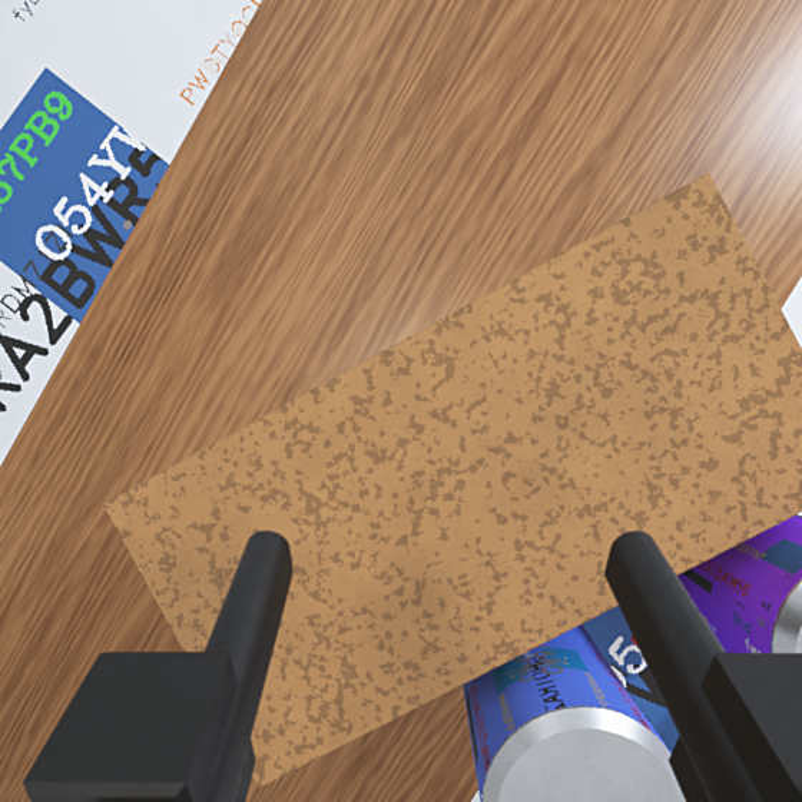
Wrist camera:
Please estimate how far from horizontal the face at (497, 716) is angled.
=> 90°
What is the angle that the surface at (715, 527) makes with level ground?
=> 0°
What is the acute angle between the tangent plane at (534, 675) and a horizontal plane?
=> 90°
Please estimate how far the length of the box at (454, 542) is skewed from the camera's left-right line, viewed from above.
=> 28°
